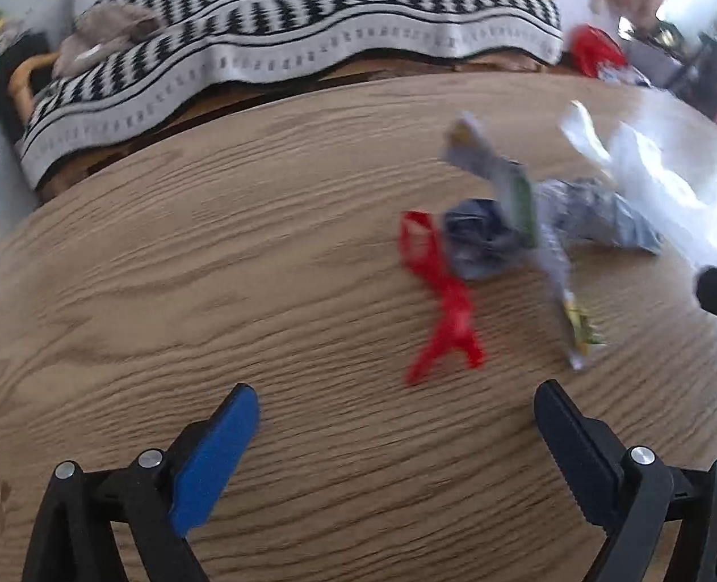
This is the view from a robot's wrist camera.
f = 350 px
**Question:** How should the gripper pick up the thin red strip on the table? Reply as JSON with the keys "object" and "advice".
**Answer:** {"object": "thin red strip", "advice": "Bring the fingertips down close to the tabletop, pinch the strip gently near its middle and lift straight up, taking care not to catch the wrappers beside it."}

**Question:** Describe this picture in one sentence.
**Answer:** Two gripper fingers reach over a wood-grain tabletop where a red strip and some crumpled silvery wrappers lie, with a black-and-white patterned cloth in the background.

**Question:** Quick one: depth of the red ribbon near (457, 306)? No need to be exact.
**Answer:** 0.13 metres

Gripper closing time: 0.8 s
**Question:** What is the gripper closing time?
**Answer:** The gripper closing time is 0.8 s.

**Question:** Which is nearer to the camera, would you say: point (237, 87) or the grey wrapper near (483, 247)?
**Answer:** The grey wrapper near (483, 247)

**Question:** What's the camera's distance to point (582, 95)? No need to be exact.
**Answer:** 0.27 metres

